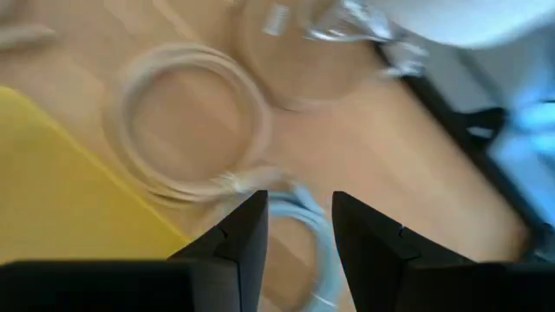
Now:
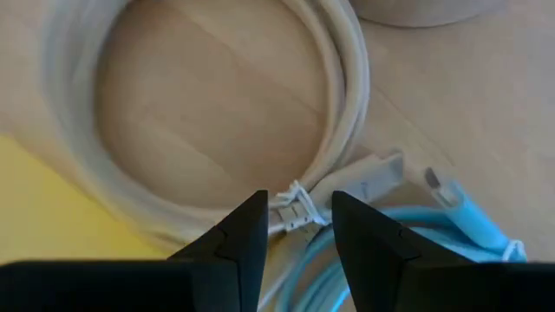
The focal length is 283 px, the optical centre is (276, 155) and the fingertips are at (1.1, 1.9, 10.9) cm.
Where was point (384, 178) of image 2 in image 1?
[270, 176]
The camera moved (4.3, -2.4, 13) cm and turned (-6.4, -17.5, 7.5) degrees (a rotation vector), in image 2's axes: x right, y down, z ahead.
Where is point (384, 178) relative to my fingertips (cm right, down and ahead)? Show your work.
In image 1: (270, 176)
Lens distortion: small
With the camera's turn undone = (270, 176) rotated by (6.4, 17.5, -7.5) degrees = (359, 139)
Parallax in y = 139 - 178 = -39 px
Pixels from centre = 139 - 155 = -16 px
Depth = (focal length * move down - pixels from centre * move ahead) / parallax = (283 * (-2.4) - (-16) * 13) / (-39) = (-679.2 - (-208)) / (-39) = -471.2 / (-39) = 12.1 cm
Right of the camera = (x - centre x) * depth / focal length = (384 - 276) * 12.1 / 283 = 4.6 cm
Down from the camera = (y - centre y) * depth / focal length = (178 - 155) * 12.1 / 283 = 1.0 cm
Offset = (right, down, depth) - fingertips = (4.6, 1.0, 12.1) - (1.1, 1.9, 10.9) = (3.5, -0.9, 1.2) cm
Between the fingers? maybe
